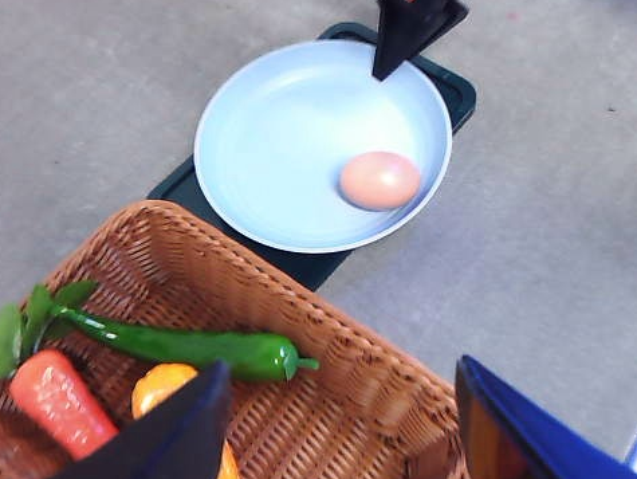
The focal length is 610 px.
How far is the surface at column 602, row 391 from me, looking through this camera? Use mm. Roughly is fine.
408 mm

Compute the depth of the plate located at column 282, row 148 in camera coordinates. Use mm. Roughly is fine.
526 mm

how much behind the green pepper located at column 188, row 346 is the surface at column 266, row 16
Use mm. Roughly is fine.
206 mm

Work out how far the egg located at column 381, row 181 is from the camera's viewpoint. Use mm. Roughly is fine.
460 mm

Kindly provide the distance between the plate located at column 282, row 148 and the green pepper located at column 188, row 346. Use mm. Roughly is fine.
196 mm

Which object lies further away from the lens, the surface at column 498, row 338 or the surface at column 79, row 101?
the surface at column 79, row 101

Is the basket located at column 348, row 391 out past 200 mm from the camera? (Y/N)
Y

